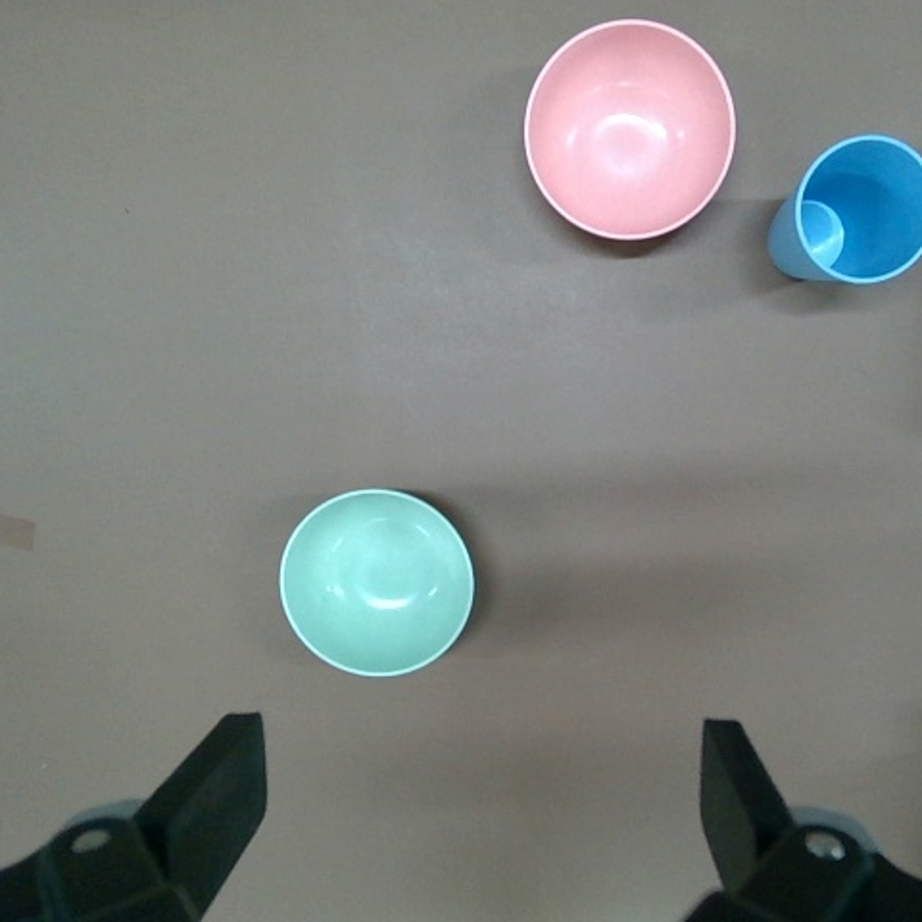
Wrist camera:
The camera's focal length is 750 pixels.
The span of the green bowl at pixel 377,575 from edge to edge is fourteen centimetres.
